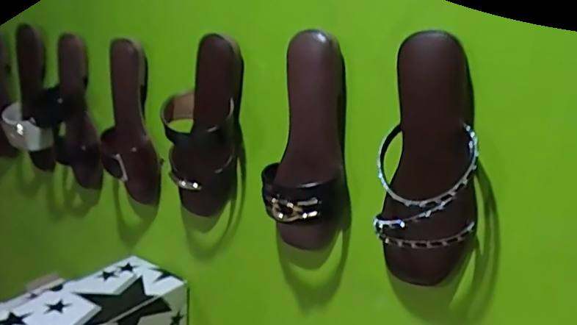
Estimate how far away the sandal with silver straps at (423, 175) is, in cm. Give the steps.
Edges: (426, 30), (425, 286)
True size ≈ 24.0 cm
Size in the image = sqrt((426 - 425)^2 + (286 - 30)^2) = 256 px
Focal length ≈ 500 px
Depth = focal length * true size / size in the image = 500 * 24.0 / 256 = 46.9 cm
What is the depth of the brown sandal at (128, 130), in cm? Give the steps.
Edges: (115, 38), (140, 203)
True size ≈ 23.8 cm
Size in the image = sqrt((140 - 115)^2 + (203 - 38)^2) = 167 px
Depth = focal length * true size / size in the image = 500 * 23.8 / 167 = 71.3 cm
